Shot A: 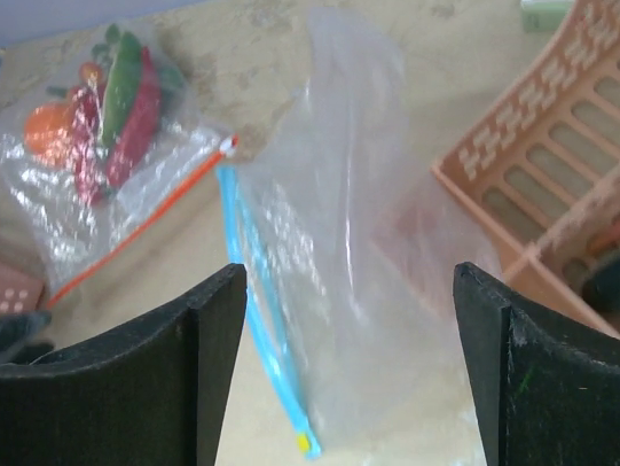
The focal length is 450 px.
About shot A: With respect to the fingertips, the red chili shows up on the left side of the frame.
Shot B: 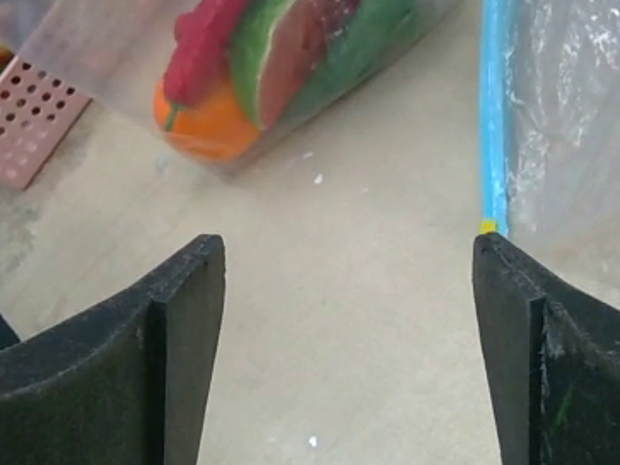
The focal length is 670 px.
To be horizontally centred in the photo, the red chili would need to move right.
